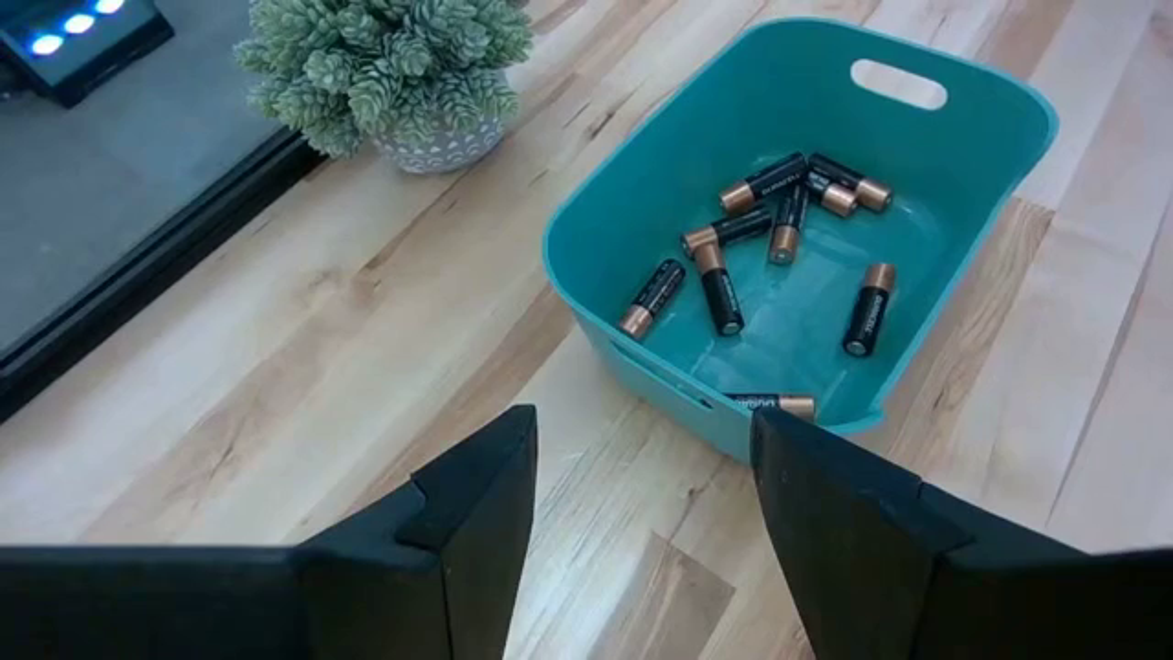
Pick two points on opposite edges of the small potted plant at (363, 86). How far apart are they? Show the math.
True size ≈ 12.9 cm
Endpoints: (257, 86), (506, 86)
Size in pixels = 506 - 257 = 249 px
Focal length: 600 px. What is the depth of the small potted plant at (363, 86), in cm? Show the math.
Distance = focal length * true size / size in pixels = 600 * 12.9 / 249 = 31.1 cm
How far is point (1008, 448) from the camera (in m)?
0.256
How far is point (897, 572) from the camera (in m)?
0.064
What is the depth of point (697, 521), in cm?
25.5
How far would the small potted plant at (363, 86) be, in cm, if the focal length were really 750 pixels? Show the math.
Distance = focal length * true size / size in pixels = 750 * 12.9 / 249 = 38.9 cm
